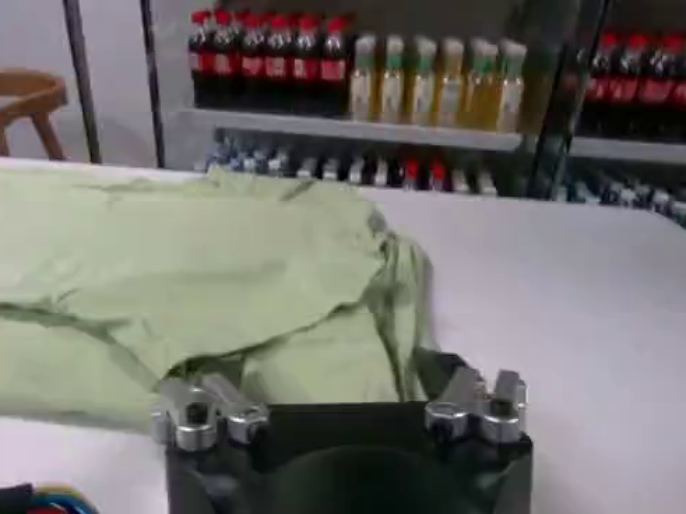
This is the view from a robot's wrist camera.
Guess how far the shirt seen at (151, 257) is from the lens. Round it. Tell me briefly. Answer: Roughly 14 inches from the viewpoint.
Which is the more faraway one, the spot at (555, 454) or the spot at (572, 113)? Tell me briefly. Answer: Looks like the spot at (572, 113).
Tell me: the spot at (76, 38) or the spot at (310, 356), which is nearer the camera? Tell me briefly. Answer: The spot at (310, 356) is closer to the camera.
